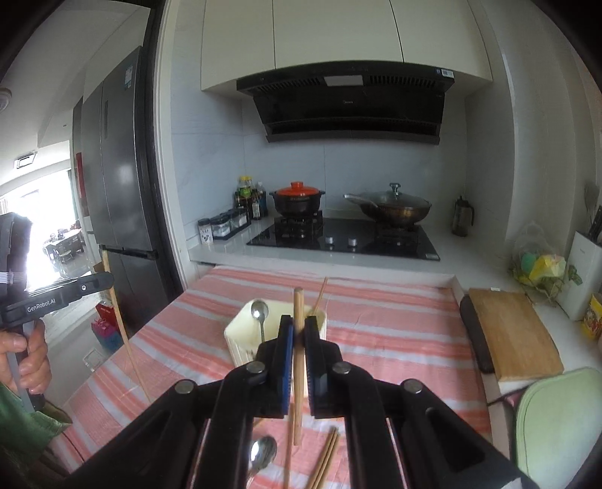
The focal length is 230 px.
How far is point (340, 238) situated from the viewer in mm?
930

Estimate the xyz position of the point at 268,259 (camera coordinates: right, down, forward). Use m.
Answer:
(-0.101, -0.001, 0.804)

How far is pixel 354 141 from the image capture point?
1061 millimetres

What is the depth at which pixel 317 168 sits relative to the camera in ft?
3.88

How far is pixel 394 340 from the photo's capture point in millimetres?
480

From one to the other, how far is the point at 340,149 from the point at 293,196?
43.1 cm

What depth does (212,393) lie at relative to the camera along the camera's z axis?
6.6cm

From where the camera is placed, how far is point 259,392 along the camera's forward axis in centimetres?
6.9

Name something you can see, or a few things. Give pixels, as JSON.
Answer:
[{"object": "green sleeve", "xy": [23, 425]}]

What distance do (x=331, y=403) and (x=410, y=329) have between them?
20.94 inches

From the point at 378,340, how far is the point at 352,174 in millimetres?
915

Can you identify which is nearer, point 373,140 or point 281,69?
point 281,69

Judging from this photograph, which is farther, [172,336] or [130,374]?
[172,336]

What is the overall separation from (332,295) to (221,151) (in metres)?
0.91

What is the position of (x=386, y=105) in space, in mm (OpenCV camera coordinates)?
(394, -683, 796)

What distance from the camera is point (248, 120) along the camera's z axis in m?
1.17

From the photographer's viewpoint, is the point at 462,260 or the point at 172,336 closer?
the point at 172,336

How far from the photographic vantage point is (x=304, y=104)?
895mm
